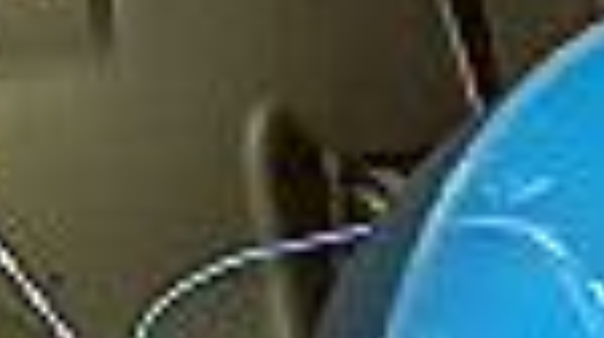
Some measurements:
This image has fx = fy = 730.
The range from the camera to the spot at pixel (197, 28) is 49.2 centimetres.
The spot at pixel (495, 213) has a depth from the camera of 18.2 centimetres.
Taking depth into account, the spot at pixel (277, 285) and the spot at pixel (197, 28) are 18.0 centimetres apart.
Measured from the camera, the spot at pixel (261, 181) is 48.9 centimetres away.
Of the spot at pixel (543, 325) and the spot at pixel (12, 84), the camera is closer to the spot at pixel (543, 325).
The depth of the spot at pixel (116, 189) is 44.8 centimetres.
